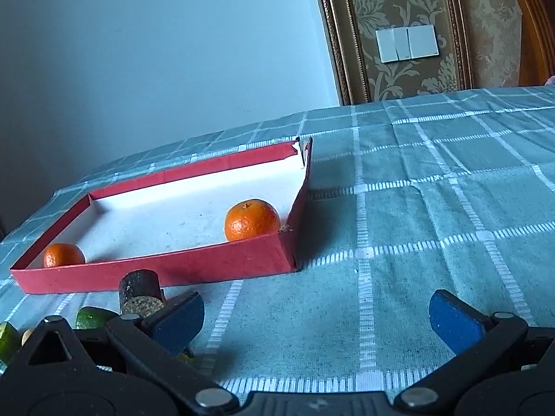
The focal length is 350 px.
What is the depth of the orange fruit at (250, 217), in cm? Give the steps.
True size: about 4.1 cm
Edges: (224, 224), (276, 212)
Size in pixels = sqrt((276 - 224)^2 + (224 - 212)^2) = 53 px
Distance = focal length * true size / size in pixels = 350 * 4.1 / 53 = 27.1 cm
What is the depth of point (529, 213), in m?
0.24
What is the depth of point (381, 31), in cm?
81.7
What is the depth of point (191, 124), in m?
0.90
